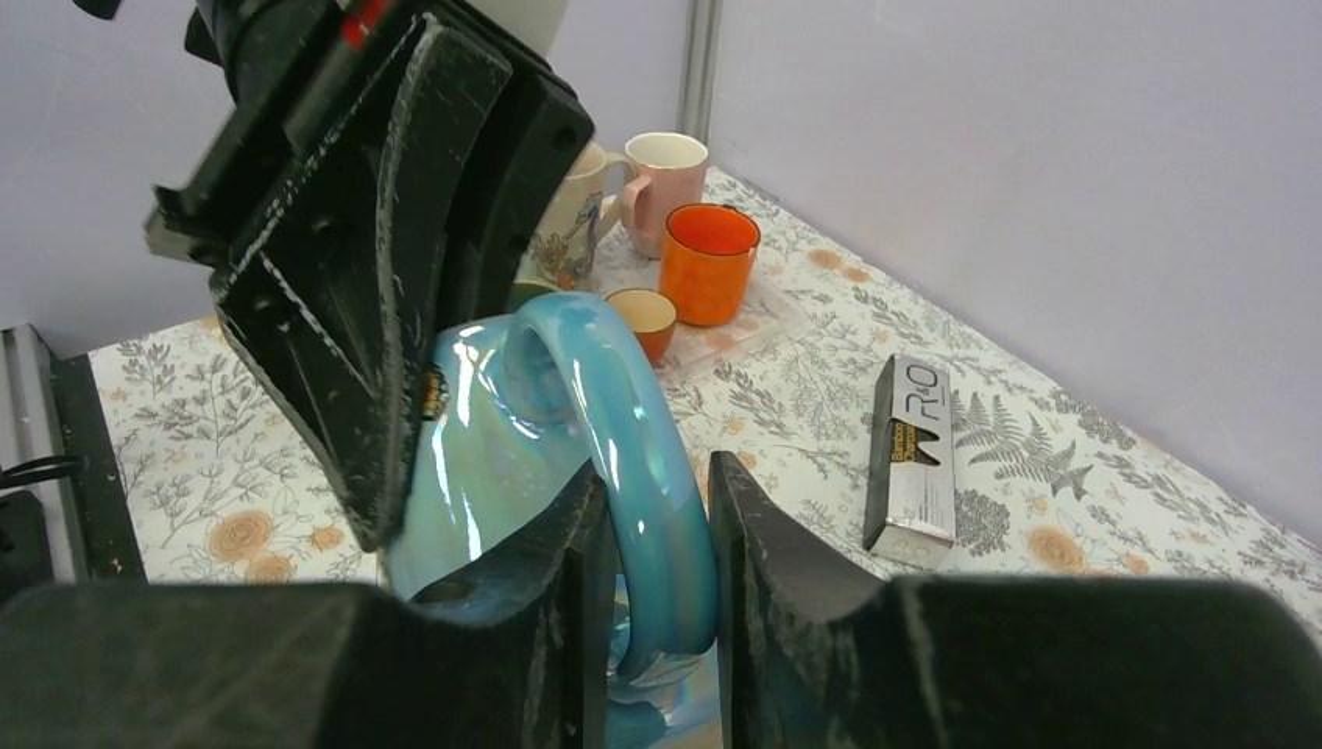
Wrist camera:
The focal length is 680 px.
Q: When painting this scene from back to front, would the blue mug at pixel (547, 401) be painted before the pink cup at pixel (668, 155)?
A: No.
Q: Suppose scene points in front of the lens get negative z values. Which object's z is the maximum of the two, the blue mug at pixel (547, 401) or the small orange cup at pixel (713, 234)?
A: The blue mug.
